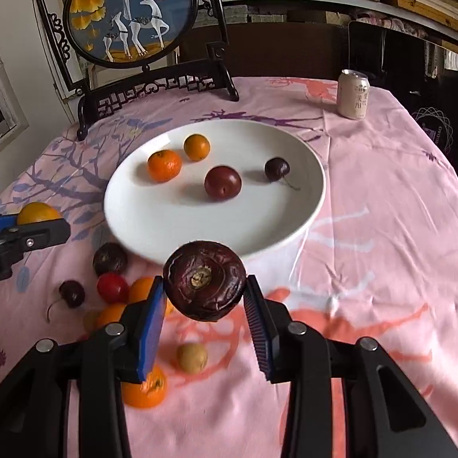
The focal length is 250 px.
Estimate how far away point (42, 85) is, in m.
1.041
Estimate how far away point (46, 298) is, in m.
0.226
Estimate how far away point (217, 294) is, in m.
0.107
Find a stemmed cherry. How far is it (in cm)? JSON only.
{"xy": [72, 293], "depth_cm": 20.7}
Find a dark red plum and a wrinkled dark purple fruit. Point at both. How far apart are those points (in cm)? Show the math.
Dark red plum: pixel (223, 183), depth ≈ 25.4 cm
Wrinkled dark purple fruit: pixel (204, 286), depth ≈ 11.0 cm
Difference in the image plane ≈ 7.1 cm
Depth difference = 25.4 − 11.0 = 14.4 cm
Total distance = √(difference in the image plane² + depth difference²) = √(7.1² + 14.4²) = 16.1 cm
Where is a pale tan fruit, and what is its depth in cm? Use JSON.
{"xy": [191, 357], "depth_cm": 15.7}
